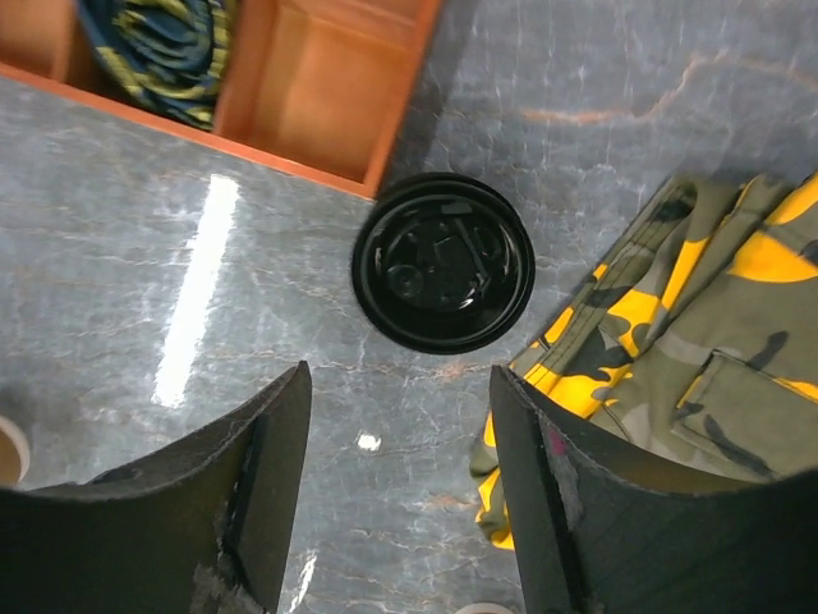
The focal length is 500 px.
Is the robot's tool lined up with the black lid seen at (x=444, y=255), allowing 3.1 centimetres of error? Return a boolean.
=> false
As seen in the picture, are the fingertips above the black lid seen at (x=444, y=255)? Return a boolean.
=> false
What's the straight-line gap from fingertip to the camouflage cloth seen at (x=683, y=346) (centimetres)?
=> about 22.0 centimetres
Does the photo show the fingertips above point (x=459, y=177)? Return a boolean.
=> false
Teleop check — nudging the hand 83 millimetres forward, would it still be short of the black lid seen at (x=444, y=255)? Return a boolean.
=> true
